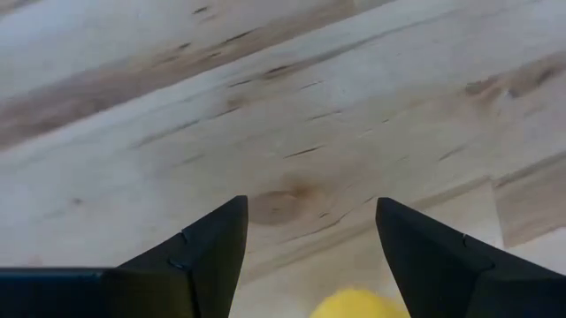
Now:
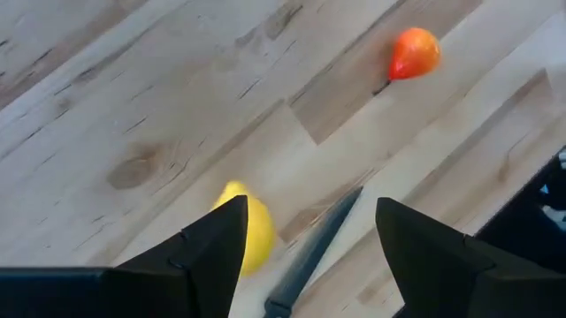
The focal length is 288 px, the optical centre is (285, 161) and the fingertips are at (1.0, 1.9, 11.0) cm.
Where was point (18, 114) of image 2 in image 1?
[181, 97]
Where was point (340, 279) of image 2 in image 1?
out of view
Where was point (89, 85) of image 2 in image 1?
[273, 86]
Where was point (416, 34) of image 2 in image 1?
out of view
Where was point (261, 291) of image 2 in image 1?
out of view
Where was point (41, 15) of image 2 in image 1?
out of view
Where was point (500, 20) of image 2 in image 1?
out of view
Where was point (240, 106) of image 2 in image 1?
[435, 169]
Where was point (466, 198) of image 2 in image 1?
out of view
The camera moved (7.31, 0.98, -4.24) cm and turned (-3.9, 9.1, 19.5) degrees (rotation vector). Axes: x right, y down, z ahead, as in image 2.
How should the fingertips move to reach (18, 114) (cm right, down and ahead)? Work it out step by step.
In image 1: (181, 97)
Lens distortion: small
Without the rotation = (181, 97) rotated by (3.9, -9.1, -19.5) degrees = (104, 121)
Disparity in x = 104 − 18 = 86 px
Pixels from centre = 104 − 285 = -181 px
Depth = (focal length × move right − pixels from centre × move ahead) ÷ disparity = (288 × 7.31 − (-181) × (-4.24)) ÷ 86 = (2105.28 − 767.44) ÷ 86 = 1337.84 ÷ 86 = 15.6 cm
Right of the camera ≈ -14.7 cm
Down from the camera ≈ -2.6 cm
Offset = (right, down, depth) − fingertips = (-14.7, -2.6, 15.6) − (1.0, 1.9, 11.0) = (-15.7, -4.5, 4.6) cm
If I closed now, would that point be between the fingertips? no
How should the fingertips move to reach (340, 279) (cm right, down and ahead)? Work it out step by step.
In image 1: out of view, so can't triangulate
Estimated depth ≈ 24.2 cm
Right of the camera = (x − centre x) × depth ÷ focal length = (340 − 285) × 24.2 ÷ 288 = 4.6 cm
Down from the camera = (y − centre y) × depth ÷ focal length = (279 − 161) × 24.2 ÷ 288 = 9.9 cm
Offset = (right, down, depth) − fingertips = (4.6, 9.9, 24.2) − (1.0, 1.9, 11.0) = (3.6, 8.0, 13.2) cm
If I closed now, would that point be between the fingertips? no
